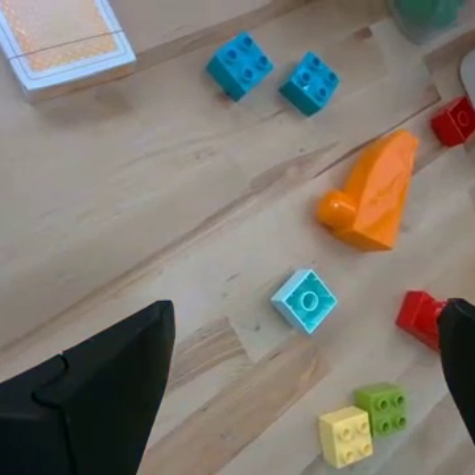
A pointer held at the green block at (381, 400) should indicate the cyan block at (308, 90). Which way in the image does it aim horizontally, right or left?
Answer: left
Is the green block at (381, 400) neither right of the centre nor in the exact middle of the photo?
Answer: no
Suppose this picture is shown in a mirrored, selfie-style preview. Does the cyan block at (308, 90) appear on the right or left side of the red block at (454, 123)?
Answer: right
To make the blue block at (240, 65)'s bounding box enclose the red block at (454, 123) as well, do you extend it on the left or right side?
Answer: right
